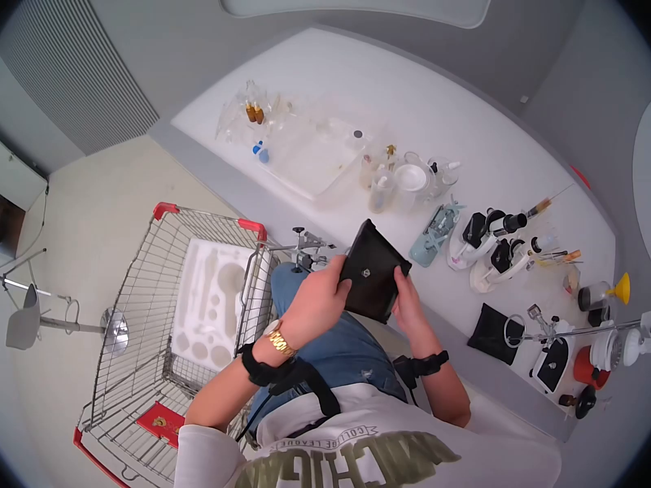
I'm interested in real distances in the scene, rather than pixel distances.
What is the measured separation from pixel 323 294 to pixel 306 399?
8.51 inches

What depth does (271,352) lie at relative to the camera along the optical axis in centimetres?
28.6

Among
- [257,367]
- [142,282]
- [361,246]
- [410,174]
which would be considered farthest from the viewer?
[142,282]

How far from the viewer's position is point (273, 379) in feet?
1.003

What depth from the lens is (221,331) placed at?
2.502ft

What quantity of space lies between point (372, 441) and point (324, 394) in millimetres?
174

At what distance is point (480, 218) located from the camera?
22.93 inches

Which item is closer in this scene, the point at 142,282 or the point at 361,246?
the point at 361,246

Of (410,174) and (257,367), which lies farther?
(410,174)

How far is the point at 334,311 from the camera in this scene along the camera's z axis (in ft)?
1.016

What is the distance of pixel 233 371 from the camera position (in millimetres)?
290

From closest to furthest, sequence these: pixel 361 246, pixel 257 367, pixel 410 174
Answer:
pixel 257 367
pixel 361 246
pixel 410 174

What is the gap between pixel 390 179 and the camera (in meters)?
0.585

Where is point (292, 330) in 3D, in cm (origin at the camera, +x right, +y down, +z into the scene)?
(-4.0, 10.6, 29.5)

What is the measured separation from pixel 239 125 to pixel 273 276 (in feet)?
1.860

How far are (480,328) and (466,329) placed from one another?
6.5 centimetres

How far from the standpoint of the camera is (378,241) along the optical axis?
400 mm

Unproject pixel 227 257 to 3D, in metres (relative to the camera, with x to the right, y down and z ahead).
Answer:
(-0.333, 0.047, 0.811)

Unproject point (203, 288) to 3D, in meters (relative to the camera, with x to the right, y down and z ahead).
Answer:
(-0.422, 0.157, 0.792)

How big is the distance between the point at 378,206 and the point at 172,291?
865mm

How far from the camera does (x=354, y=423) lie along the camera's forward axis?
0.244m

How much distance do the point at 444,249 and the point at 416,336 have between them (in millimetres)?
352
